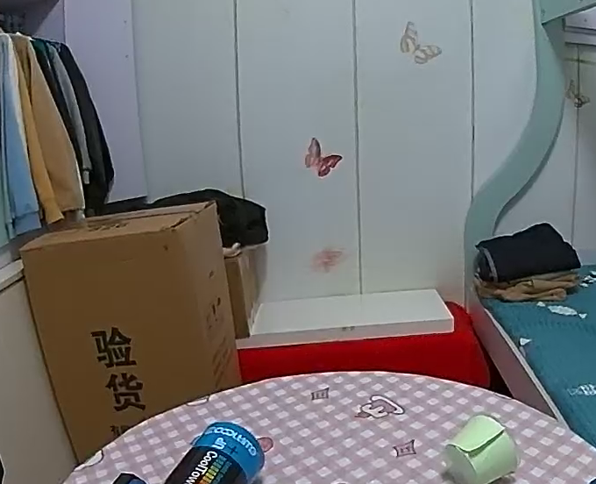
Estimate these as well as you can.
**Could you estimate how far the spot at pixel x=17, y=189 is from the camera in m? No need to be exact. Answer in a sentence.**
It's 1.3 meters away.

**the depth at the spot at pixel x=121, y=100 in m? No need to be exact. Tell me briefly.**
Around 1.8 meters.

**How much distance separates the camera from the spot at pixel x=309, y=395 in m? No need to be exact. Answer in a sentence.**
I'd estimate 0.6 meters.

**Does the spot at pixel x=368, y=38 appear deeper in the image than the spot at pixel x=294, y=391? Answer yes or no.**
yes

